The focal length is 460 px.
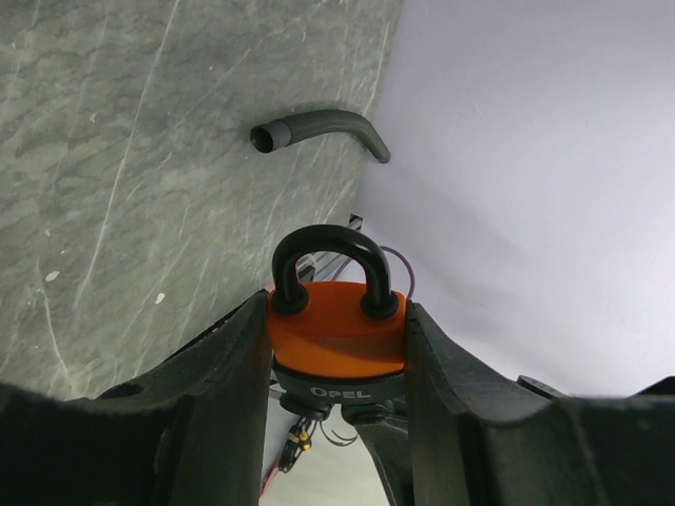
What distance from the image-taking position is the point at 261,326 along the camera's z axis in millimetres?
120

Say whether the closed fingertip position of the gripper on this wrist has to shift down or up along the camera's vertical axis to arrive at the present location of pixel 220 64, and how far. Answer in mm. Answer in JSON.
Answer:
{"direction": "up", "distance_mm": 155}

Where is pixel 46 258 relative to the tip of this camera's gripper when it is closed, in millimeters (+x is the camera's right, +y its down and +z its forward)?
(-166, -15, 116)

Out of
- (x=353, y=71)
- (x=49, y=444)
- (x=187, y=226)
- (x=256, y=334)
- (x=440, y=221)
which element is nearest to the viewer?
(x=49, y=444)

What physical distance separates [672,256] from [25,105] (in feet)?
2.48

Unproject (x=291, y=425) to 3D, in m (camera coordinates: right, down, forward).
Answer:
(-0.093, 0.354, 0.938)

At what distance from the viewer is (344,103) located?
56.0 centimetres

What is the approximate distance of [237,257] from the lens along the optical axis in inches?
18.35

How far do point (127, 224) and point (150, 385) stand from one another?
10.20 inches

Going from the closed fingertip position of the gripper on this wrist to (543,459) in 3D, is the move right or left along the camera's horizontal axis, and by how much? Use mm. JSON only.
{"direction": "right", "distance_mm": 18}

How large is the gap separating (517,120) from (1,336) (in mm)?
645

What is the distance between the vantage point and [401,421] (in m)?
0.18

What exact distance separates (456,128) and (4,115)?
598 millimetres

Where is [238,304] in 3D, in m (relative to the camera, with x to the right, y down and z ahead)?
(-0.108, 0.056, 0.508)

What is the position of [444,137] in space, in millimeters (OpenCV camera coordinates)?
(168, -181, 705)

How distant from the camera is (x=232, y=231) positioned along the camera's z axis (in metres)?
0.44

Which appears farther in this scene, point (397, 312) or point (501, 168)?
point (501, 168)

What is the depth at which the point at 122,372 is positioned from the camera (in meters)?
0.37

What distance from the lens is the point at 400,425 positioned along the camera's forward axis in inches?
7.27

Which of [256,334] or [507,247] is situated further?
[507,247]

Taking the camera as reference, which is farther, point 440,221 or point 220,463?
point 440,221

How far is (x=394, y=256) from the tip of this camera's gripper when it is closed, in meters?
0.67

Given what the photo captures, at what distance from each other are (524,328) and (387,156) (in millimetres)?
372

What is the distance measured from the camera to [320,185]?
0.59 m

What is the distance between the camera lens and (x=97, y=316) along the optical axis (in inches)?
12.54

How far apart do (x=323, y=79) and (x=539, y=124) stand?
34.5 centimetres

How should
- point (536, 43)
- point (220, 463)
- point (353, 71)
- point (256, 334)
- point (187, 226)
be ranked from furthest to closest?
point (536, 43) → point (353, 71) → point (187, 226) → point (256, 334) → point (220, 463)
